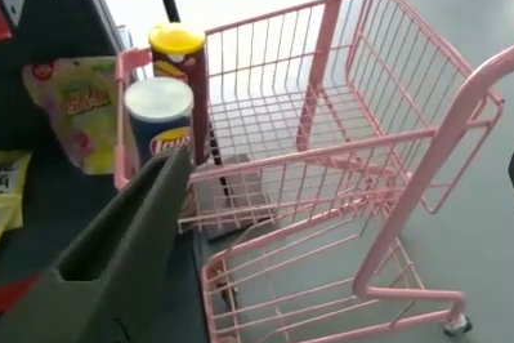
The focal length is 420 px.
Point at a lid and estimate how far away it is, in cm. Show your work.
Pixel: (157, 96)
Endpoints: (124, 99), (192, 99)
Span in the image = 192 - 124 = 68 px
Actual span ≈ 6.5 cm
Depth = focal length * actual span / span in the image = 420 * 6.5 / 68 = 40.1 cm
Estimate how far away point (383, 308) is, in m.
1.141
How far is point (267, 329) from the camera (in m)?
1.085
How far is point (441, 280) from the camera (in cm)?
121.8
